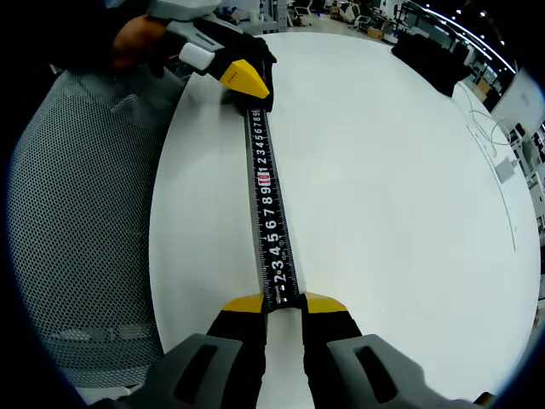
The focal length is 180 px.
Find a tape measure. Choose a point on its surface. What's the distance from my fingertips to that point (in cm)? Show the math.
Where the fingertips would meet: at (284, 292), depth: about 12.5 cm
Tape measure: at (271, 238), depth: about 12.9 cm
Ahead = object depth - fingertip depth = 12.9 - 12.5 = 0.4 cm
Right of the fingertips: about -1.0 cm
Down from the fingertips: about -4.1 cm
Distance = sqrt(ahead^2 + right^2 + down^2) = sqrt(0.4^2 + (-1.0)^2 + (-4.1)^2) = 4.2 cm
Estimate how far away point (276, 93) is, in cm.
20.8
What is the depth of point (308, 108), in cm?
19.4
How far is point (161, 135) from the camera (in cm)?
20.5
